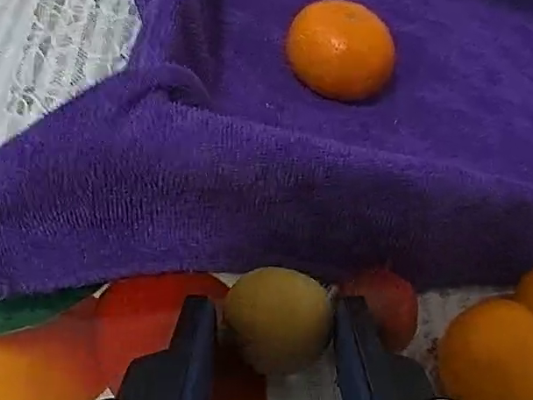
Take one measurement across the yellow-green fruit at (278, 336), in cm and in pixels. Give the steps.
Real size: about 2.5 cm
Opposite edges: (278, 267), (278, 374)
Apparent size = 374 - 267 = 107 px
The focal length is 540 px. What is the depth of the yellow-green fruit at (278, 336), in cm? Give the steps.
Depth = focal length * real size / apparent size = 540 * 2.5 / 107 = 12.6 cm
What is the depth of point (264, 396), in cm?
12.4
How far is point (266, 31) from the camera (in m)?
0.222
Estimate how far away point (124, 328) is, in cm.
12.5
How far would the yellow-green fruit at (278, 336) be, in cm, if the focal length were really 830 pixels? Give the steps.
Depth = focal length * real size / apparent size = 830 * 2.5 / 107 = 19.4 cm
